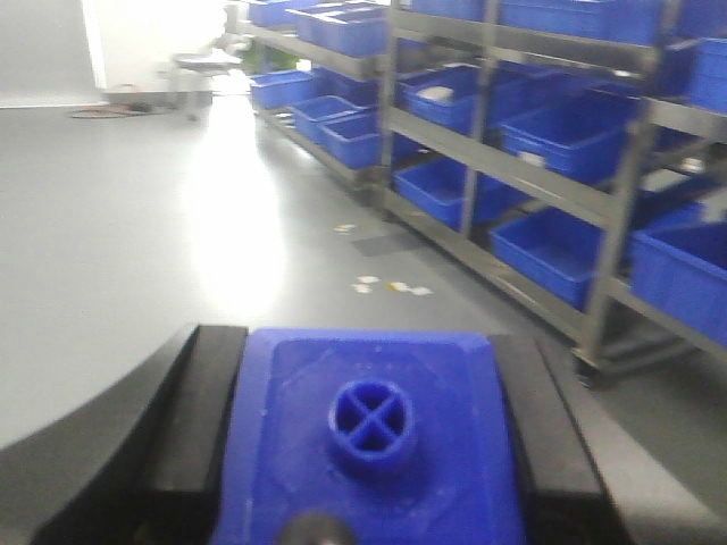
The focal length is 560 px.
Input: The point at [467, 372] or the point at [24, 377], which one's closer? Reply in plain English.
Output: Of the point at [467, 372] and the point at [24, 377], the one nearer the lens is the point at [467, 372].
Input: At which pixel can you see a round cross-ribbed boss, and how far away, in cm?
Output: [372, 419], 8.3 cm
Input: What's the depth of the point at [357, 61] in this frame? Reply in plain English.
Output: Seen from the camera, the point at [357, 61] lies at a depth of 258.0 cm.
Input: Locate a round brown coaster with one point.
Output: I don't see a round brown coaster.
